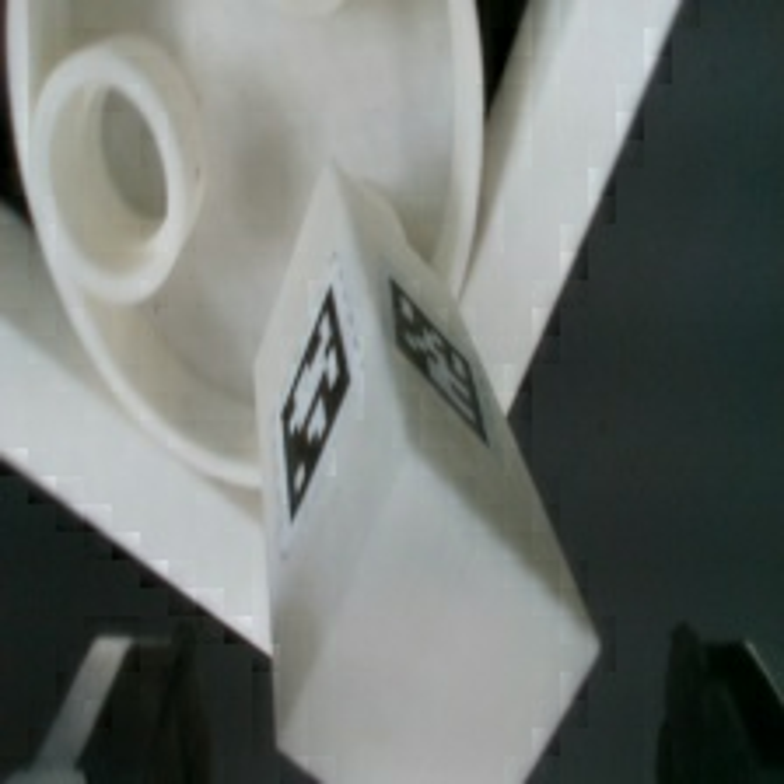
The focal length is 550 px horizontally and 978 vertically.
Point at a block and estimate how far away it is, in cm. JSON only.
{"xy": [432, 621], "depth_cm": 8.0}
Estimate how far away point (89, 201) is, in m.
0.132
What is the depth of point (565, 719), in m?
0.209
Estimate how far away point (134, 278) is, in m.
0.127
